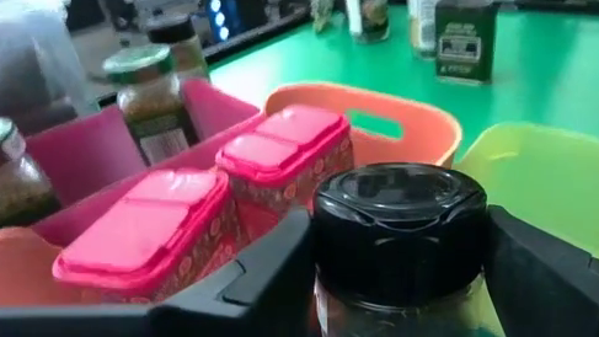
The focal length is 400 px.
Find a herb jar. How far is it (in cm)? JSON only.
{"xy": [401, 210], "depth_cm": 8.6}
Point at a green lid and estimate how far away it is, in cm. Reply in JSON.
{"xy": [142, 63], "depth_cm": 26.2}
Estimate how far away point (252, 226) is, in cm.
20.9
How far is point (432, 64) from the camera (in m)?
0.489
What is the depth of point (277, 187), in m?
0.186
